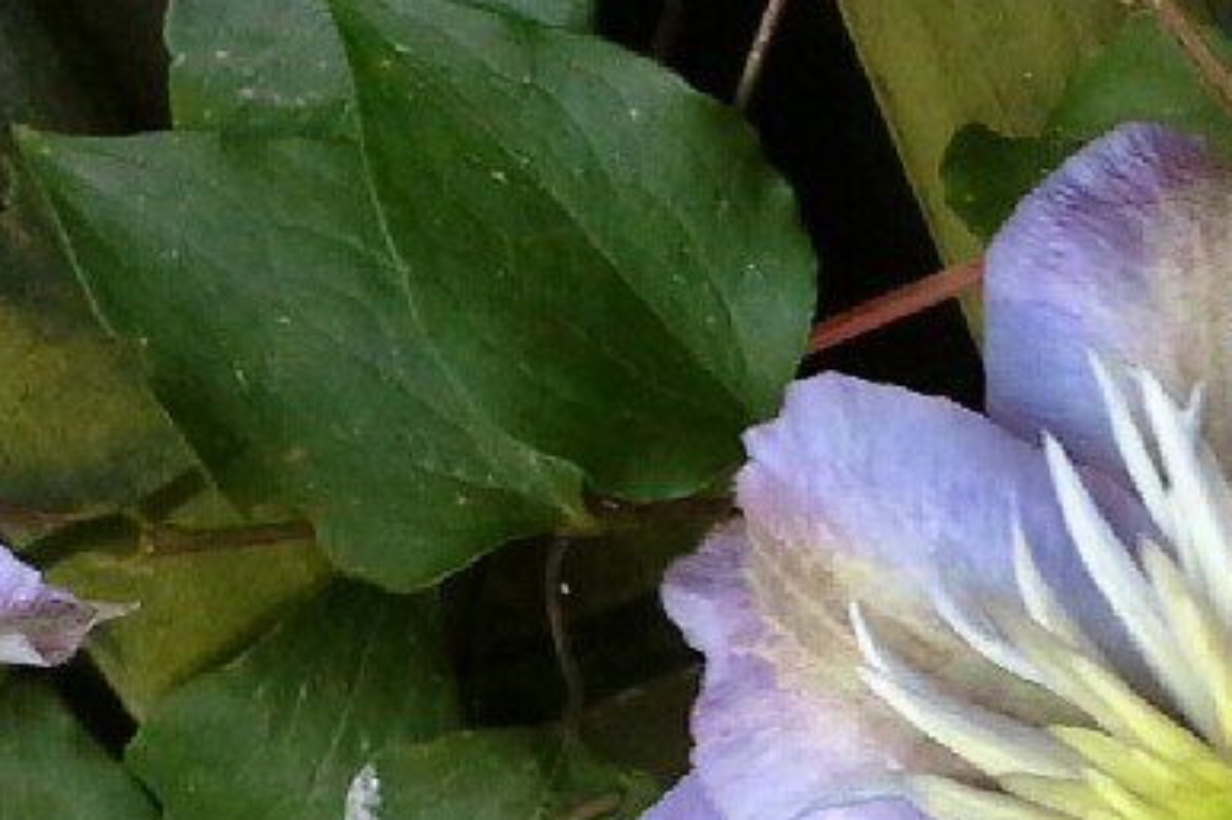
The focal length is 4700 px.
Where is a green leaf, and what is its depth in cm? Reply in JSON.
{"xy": [451, 282], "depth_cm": 33.8}
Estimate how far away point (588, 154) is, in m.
0.342
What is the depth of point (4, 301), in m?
0.376
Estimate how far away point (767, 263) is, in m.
0.350
